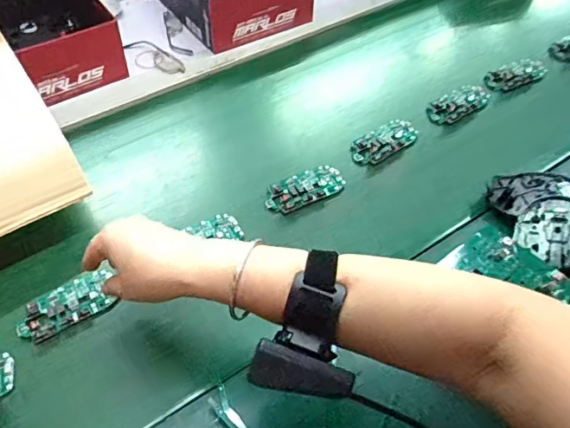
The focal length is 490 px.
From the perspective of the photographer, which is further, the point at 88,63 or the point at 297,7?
the point at 297,7

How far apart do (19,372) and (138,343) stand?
108 mm

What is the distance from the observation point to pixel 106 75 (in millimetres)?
687

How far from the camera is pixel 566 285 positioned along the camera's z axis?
45.0cm

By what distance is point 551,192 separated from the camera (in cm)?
57.7

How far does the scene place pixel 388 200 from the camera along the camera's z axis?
24.91 inches

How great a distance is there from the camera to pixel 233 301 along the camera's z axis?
0.348m

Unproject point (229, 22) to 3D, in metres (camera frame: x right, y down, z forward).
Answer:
(-0.082, -0.281, 0.726)

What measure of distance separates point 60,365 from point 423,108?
549 millimetres

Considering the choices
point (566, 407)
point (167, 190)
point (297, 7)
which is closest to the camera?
point (566, 407)

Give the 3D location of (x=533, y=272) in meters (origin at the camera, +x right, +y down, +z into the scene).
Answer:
(0.222, 0.052, 0.458)

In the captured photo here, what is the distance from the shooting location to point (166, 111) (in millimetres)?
679

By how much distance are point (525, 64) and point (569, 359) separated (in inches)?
24.06

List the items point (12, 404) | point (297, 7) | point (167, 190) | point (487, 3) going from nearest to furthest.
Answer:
1. point (12, 404)
2. point (167, 190)
3. point (297, 7)
4. point (487, 3)

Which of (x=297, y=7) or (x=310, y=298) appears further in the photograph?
(x=297, y=7)

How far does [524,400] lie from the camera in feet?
0.972

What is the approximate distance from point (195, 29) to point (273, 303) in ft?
1.893

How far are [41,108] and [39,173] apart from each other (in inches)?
3.05

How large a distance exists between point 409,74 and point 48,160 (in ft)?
1.643

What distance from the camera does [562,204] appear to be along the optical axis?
1.788 ft

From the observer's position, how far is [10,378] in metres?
0.431

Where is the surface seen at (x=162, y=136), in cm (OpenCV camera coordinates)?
(-16.2, -10.2, 64.5)

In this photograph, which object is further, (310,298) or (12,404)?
(12,404)
